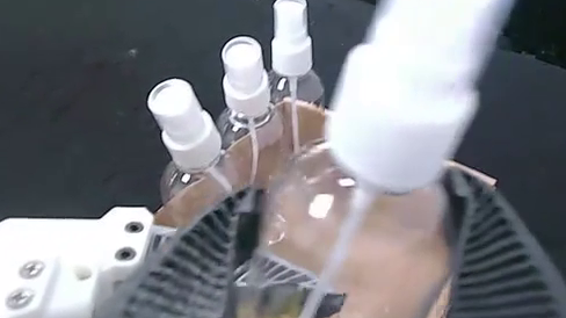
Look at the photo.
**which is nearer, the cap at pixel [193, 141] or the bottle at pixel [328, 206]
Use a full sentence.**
In the depth comparison of the cap at pixel [193, 141] and the bottle at pixel [328, 206], the closer one is the bottle.

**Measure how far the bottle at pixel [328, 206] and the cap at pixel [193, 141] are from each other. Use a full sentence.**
The bottle at pixel [328, 206] and the cap at pixel [193, 141] are 0.127 metres apart.

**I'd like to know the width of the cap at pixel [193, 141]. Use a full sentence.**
The physical width of the cap at pixel [193, 141] comes out to 0.020 metres.

